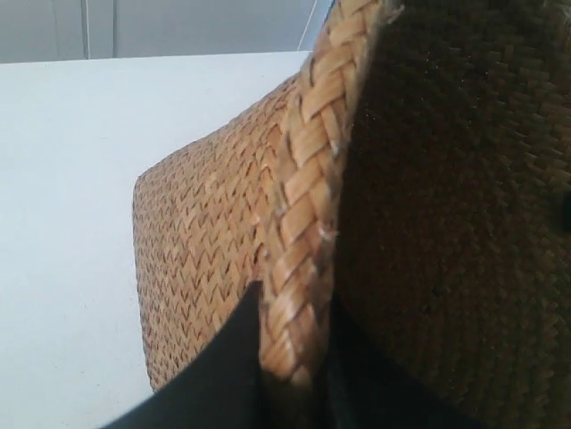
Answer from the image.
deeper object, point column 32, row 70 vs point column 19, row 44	point column 19, row 44
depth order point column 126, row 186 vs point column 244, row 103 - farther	point column 244, row 103
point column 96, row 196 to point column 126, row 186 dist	33 mm
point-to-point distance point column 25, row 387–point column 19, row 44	569 mm
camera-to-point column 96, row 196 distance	481 mm
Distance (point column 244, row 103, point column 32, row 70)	282 mm
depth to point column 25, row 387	347 mm
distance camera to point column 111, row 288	419 mm
